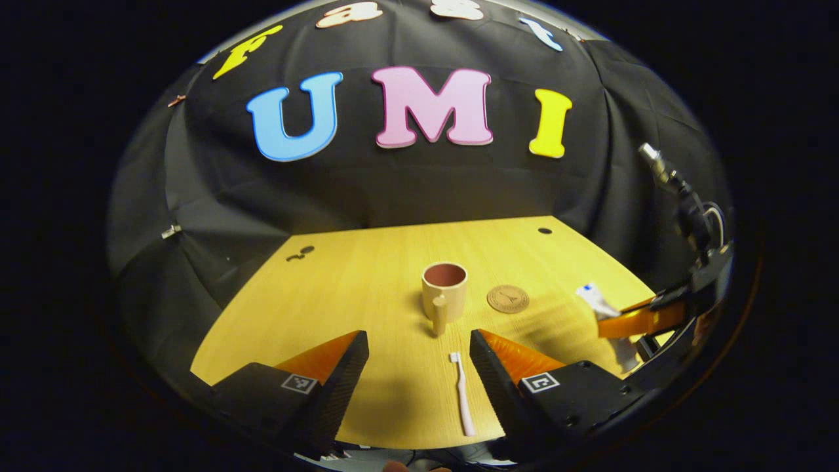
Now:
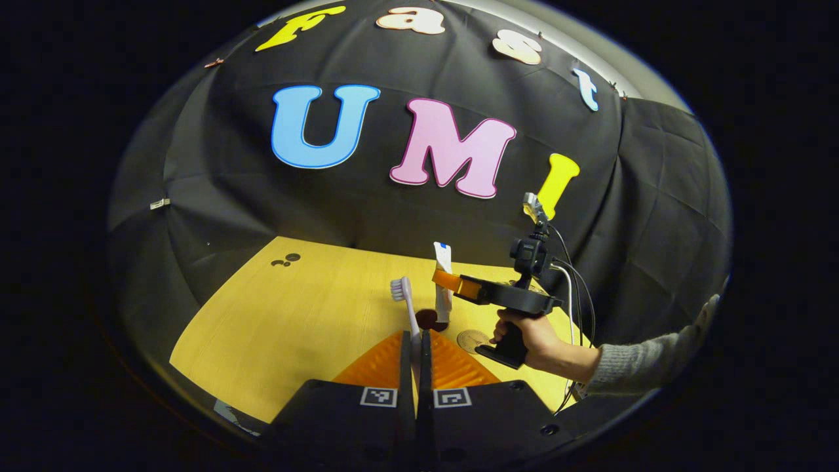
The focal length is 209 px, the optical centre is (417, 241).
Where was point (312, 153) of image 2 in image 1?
[297, 144]
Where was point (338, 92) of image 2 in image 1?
[303, 85]
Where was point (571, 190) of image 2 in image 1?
[571, 123]
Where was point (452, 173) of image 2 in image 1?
[439, 126]
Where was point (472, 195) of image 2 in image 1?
[469, 143]
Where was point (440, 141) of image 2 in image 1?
[416, 100]
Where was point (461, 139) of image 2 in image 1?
[437, 93]
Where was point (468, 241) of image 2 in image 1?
[482, 195]
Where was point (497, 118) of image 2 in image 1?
[465, 68]
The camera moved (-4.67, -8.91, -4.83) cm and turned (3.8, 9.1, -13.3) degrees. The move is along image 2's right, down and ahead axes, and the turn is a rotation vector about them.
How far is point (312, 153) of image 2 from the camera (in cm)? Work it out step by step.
In image 1: (297, 144)
Lens distortion: too large to triangulate
Depth ≈ 50.6 cm
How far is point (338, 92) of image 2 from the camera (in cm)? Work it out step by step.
In image 1: (303, 85)
Lens distortion: too large to triangulate
Depth ≈ 41.4 cm
